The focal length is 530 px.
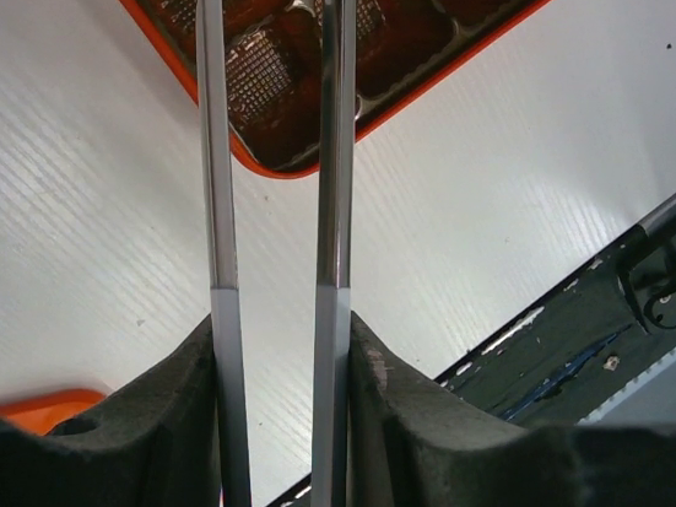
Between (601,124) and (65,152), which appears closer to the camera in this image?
(65,152)

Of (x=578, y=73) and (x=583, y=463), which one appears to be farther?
(x=578, y=73)

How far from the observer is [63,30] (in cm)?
19.0

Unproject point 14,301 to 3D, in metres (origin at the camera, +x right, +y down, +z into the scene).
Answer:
(-0.143, 0.021, 0.221)

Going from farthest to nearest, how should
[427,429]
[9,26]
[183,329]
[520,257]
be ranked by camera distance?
[520,257]
[183,329]
[9,26]
[427,429]

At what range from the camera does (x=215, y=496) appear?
0.12 meters

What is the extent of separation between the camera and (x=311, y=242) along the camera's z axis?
263mm

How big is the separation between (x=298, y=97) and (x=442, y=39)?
2.18 inches

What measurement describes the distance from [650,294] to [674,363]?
8.6cm

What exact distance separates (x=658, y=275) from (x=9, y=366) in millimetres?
374

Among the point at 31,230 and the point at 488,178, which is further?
the point at 488,178

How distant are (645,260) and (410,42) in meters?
0.23

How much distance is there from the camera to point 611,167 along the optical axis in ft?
1.03

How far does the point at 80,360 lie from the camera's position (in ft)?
0.80

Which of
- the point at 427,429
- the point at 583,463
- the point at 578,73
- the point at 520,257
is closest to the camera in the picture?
the point at 583,463

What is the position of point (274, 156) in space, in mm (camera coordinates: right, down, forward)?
(-23, -34, 186)

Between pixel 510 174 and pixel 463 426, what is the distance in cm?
23.8

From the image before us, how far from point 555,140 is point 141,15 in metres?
0.22

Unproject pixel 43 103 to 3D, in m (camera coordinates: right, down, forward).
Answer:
(-0.115, -0.059, 0.197)

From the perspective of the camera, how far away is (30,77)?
7.56 inches

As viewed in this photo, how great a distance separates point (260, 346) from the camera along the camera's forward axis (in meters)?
0.28

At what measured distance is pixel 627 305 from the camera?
0.36 meters

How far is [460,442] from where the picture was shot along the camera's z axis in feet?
0.21
